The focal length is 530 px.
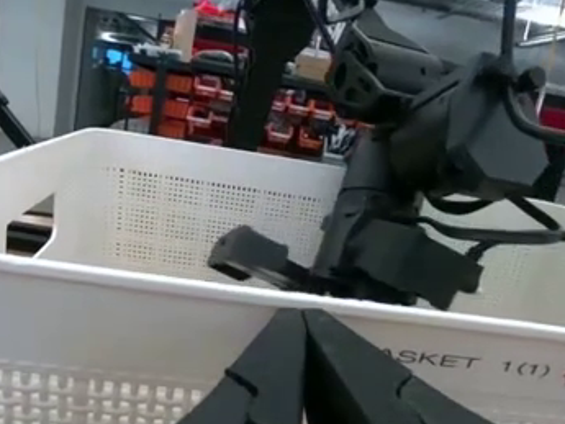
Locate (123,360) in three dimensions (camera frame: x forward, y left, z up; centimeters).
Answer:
(10.9, 3.4, -3.2)

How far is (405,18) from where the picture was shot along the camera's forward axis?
473.8cm

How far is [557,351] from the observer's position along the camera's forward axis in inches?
4.90

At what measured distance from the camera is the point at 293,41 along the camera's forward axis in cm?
59.6

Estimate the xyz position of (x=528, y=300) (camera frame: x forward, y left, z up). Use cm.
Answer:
(41.7, -18.9, -6.9)

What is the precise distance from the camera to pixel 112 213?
36.9 cm

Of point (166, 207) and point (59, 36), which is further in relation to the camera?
point (59, 36)

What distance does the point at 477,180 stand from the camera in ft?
0.93

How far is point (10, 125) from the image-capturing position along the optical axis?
69.0 centimetres

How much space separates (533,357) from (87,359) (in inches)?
3.94

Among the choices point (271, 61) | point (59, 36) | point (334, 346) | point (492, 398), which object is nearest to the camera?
point (334, 346)

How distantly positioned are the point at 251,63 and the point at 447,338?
0.55 m

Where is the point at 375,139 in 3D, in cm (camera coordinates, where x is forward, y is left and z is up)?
(34.9, -5.9, 4.6)

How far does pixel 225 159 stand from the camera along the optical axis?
383mm

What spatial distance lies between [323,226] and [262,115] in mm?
324

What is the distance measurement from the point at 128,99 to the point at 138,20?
2.33m

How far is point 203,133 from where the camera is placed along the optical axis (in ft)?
7.68

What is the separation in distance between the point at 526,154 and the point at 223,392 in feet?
0.89

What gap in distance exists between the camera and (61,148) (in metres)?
0.28

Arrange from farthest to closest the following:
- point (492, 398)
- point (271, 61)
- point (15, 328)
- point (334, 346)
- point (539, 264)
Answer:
point (271, 61), point (539, 264), point (492, 398), point (15, 328), point (334, 346)

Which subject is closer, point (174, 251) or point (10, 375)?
point (10, 375)

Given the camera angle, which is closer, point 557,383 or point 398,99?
point 557,383
